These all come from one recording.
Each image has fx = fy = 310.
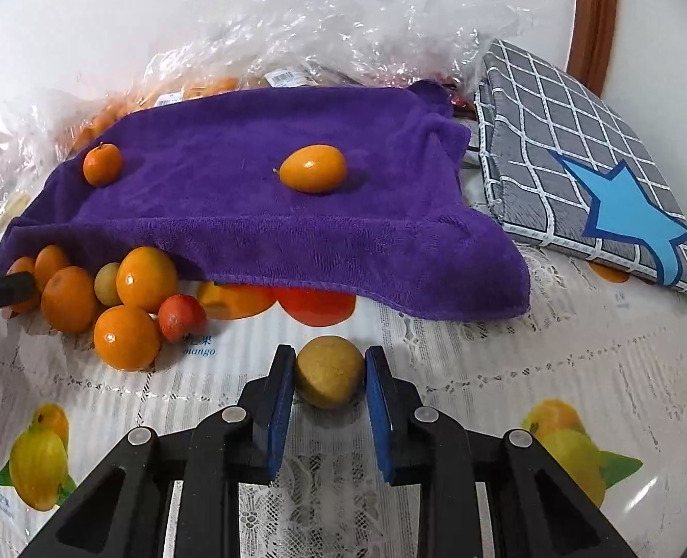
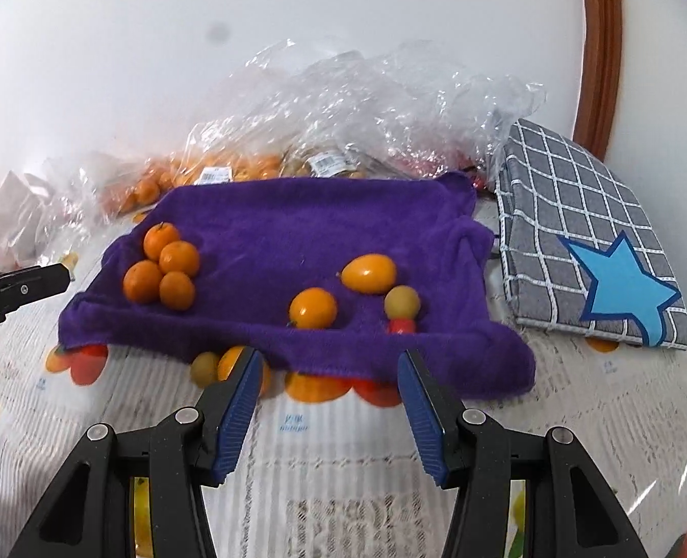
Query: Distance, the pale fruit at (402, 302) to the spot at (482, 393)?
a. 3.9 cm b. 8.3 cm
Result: b
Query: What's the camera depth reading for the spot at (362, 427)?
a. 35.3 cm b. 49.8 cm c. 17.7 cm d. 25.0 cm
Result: c
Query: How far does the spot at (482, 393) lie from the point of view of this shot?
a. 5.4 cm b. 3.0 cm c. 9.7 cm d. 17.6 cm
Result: d
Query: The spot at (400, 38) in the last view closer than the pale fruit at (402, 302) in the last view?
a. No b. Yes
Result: a
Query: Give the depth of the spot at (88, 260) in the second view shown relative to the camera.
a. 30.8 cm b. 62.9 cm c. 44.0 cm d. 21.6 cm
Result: a
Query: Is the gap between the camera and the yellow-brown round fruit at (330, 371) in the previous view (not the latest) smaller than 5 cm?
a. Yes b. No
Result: b
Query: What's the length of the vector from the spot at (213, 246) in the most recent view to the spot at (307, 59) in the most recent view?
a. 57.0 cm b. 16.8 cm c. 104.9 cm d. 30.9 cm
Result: d
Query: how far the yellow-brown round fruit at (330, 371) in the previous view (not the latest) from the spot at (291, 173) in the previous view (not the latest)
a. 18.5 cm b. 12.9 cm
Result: b
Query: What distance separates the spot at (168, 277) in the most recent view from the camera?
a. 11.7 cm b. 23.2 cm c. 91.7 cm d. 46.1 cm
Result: b
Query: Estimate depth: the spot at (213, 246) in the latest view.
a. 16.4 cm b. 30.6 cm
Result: b
